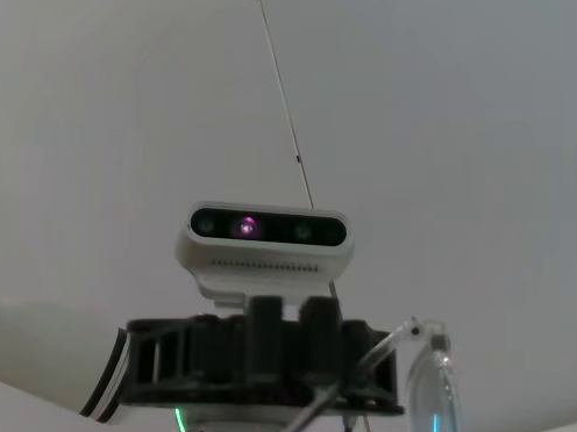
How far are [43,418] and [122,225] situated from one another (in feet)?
0.763

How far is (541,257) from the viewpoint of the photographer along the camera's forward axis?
81.9 centimetres

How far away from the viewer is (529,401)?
2.745 ft

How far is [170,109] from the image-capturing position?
776mm

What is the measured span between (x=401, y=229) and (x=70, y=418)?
43.0cm

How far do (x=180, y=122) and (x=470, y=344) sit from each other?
41.8cm

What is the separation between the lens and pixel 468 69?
78.8cm

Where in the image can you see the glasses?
(431, 387)

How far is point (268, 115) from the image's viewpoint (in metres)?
0.783

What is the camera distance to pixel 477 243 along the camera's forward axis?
0.813 metres

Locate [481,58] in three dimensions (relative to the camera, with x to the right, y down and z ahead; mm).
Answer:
(213, -175, 787)

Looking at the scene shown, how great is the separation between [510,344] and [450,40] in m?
0.354

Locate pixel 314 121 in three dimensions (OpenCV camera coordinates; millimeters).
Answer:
(29, -106, 786)

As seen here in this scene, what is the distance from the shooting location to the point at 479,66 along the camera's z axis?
0.789 m

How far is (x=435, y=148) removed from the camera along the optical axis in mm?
798
